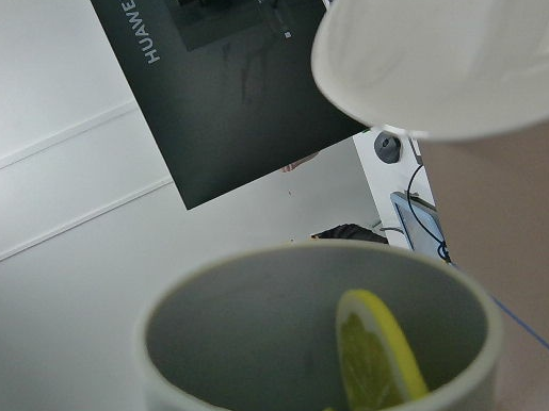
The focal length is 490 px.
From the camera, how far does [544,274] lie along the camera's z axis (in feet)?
1.787

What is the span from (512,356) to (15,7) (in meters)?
2.442

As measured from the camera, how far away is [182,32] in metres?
0.715

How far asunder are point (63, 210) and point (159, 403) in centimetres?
268.1

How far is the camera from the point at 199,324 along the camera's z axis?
142 millimetres

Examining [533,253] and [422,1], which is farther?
[533,253]

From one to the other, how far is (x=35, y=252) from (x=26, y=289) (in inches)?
8.46

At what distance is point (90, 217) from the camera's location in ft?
8.530

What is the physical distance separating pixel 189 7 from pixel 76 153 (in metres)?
1.978

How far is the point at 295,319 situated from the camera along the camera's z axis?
6.03 inches

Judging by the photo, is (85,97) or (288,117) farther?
(85,97)

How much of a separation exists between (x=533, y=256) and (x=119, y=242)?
2.401 meters

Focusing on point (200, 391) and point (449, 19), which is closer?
point (449, 19)

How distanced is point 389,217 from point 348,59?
1.376 metres

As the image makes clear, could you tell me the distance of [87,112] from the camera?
8.013ft

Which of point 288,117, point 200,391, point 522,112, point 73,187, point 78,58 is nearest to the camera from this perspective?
point 522,112

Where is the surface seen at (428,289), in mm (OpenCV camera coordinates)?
(44, 24, 142)

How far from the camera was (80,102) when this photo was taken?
242.3 cm

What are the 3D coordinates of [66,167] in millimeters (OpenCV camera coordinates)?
(-1049, -192, 2500)

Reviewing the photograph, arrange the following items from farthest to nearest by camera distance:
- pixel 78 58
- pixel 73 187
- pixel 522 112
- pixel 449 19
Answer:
pixel 73 187
pixel 78 58
pixel 449 19
pixel 522 112

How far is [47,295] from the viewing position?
2676 millimetres

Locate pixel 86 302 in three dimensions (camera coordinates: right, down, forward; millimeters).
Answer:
(-1030, 536, 2731)

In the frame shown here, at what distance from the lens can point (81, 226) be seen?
8.540 ft
